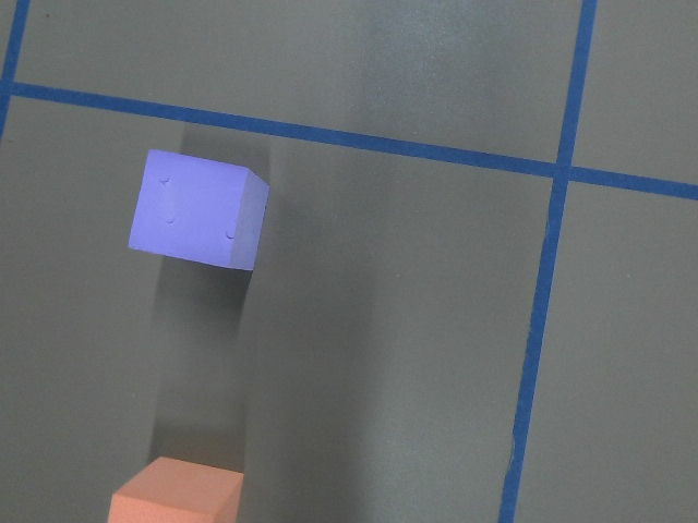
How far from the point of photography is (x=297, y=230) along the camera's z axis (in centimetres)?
34.9

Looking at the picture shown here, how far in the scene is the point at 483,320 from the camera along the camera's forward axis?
340 millimetres

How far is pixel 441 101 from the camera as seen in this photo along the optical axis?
348 mm

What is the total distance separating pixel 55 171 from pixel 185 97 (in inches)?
4.27

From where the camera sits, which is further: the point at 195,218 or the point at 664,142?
the point at 664,142

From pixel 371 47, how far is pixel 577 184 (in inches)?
6.72

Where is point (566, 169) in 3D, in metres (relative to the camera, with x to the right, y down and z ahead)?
(0.148, -0.061, 0.342)

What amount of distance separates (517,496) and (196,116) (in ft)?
1.119

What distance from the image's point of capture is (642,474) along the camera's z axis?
1.082ft

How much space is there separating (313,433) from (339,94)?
23.5 cm

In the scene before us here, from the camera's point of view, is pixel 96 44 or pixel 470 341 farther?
pixel 96 44

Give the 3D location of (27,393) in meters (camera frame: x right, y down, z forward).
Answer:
(-0.227, 0.095, 0.354)

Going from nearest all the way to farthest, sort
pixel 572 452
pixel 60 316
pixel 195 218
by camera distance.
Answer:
pixel 195 218 → pixel 572 452 → pixel 60 316

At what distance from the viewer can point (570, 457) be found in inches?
13.10

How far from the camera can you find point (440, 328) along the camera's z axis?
34.1 cm

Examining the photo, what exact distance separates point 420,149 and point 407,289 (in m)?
0.097

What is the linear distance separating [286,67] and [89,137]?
15.0cm

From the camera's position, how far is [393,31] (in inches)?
13.88

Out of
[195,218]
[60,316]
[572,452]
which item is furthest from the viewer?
[60,316]

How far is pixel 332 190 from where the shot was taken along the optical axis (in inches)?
13.76

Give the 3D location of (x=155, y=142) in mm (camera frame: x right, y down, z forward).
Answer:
(-138, -84, 358)

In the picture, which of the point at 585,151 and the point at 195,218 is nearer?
the point at 195,218

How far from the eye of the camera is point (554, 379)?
336 mm
